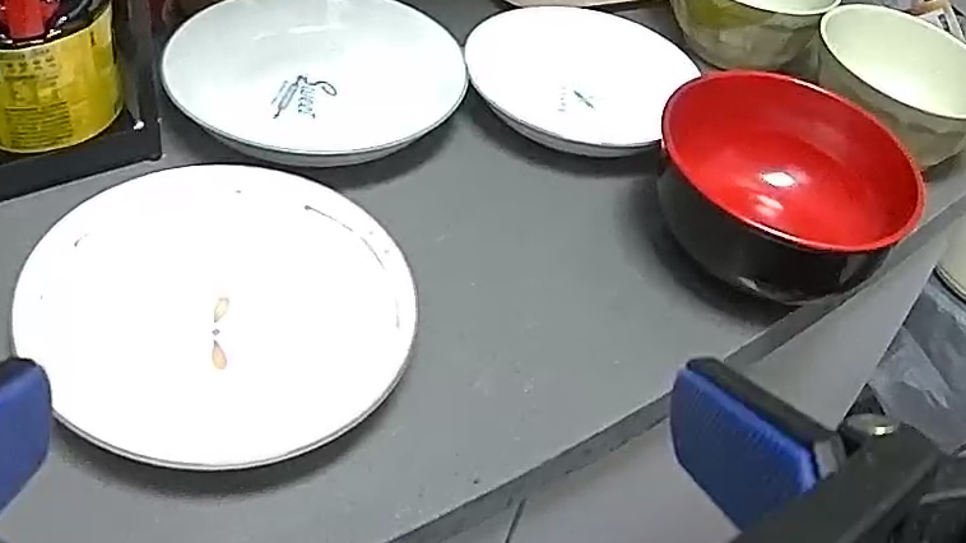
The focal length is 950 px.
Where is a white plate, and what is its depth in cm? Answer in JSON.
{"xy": [210, 315], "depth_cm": 49.7}
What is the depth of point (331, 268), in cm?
51.4
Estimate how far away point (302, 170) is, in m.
0.606
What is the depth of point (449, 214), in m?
0.581
